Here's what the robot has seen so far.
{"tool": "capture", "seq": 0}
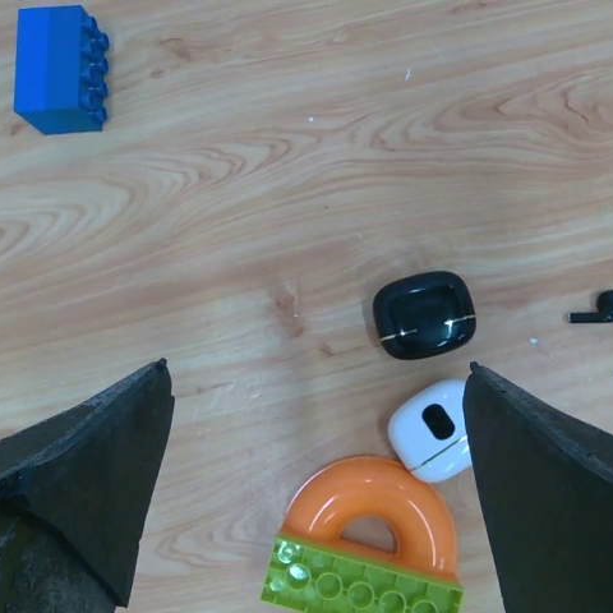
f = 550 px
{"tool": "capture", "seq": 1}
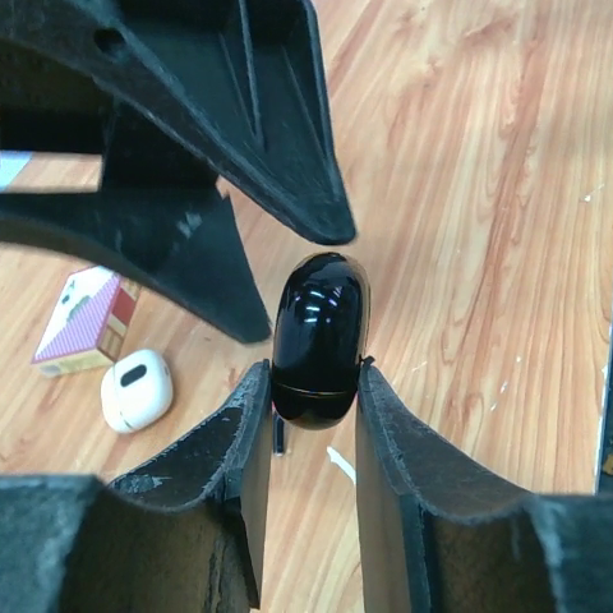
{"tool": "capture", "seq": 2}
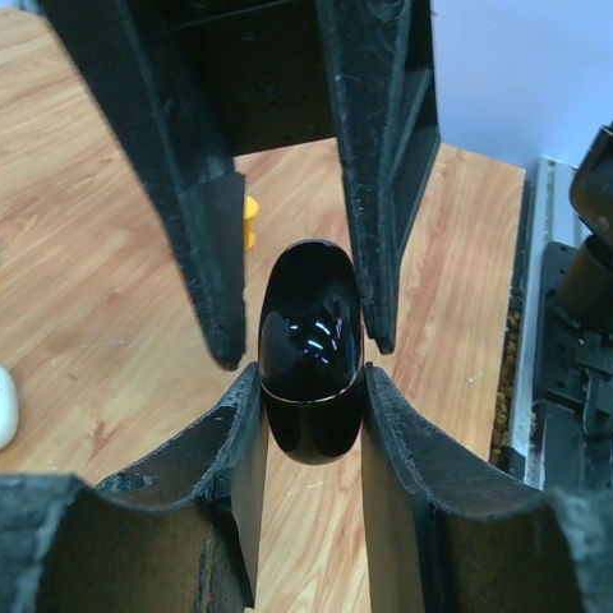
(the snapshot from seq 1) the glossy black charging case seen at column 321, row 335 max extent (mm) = 44
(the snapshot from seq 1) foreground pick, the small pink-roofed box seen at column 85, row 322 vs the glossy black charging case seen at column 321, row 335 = glossy black charging case
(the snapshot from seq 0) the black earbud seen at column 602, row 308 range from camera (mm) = 302
